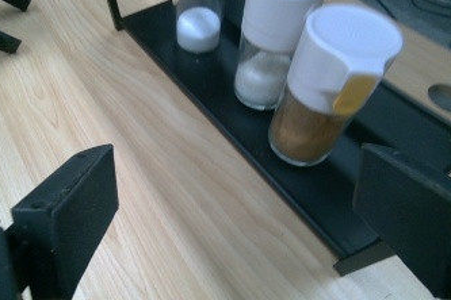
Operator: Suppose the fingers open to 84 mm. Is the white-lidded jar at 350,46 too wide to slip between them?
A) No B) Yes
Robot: A
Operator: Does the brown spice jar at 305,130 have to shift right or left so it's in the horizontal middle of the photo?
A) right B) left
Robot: B
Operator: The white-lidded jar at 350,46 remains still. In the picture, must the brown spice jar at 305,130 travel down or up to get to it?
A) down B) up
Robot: B
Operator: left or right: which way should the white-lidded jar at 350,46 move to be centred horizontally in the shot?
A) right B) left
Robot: B
